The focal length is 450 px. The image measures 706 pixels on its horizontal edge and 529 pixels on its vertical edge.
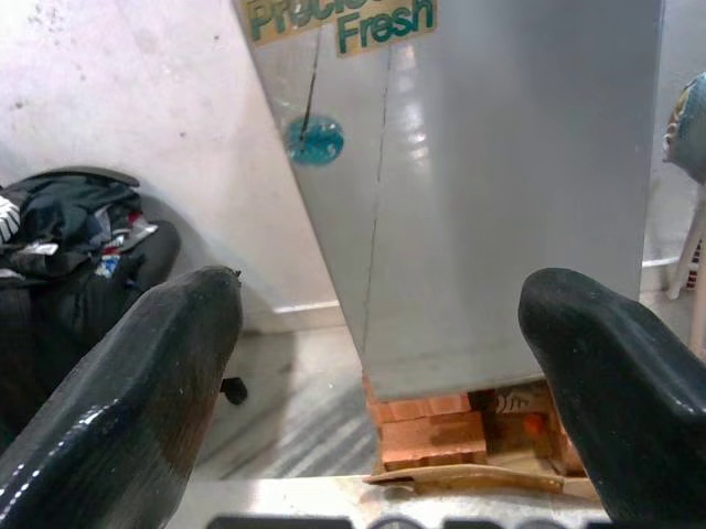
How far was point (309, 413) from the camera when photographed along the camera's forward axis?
1135 millimetres

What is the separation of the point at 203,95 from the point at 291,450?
0.86 meters

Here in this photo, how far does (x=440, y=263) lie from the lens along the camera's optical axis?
2.007 ft

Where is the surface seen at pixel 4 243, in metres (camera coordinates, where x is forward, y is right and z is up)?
(0.898, -0.708, 0.047)

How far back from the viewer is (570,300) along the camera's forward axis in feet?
0.27

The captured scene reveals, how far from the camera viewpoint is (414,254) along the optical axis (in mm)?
602

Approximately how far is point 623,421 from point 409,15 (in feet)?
1.53

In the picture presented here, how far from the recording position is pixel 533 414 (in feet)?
3.09

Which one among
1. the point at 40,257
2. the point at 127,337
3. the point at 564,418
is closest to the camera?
the point at 127,337

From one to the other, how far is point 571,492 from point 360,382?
0.54m

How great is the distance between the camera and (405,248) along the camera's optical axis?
1.959ft

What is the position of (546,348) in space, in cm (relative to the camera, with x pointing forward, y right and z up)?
(9.1, 3.8, -1.7)

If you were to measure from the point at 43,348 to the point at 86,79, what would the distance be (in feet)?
2.15

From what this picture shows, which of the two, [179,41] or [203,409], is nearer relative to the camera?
[203,409]

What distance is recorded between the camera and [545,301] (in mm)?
91

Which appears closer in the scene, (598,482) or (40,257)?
(598,482)

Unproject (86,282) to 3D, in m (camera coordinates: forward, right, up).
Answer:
(0.887, -0.536, -0.033)

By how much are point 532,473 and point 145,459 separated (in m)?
0.91

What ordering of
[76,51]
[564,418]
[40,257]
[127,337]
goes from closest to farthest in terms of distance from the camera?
[127,337], [564,418], [40,257], [76,51]

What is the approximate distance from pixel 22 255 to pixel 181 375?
39.30 inches

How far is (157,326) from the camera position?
68 mm

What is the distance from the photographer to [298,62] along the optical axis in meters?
0.47
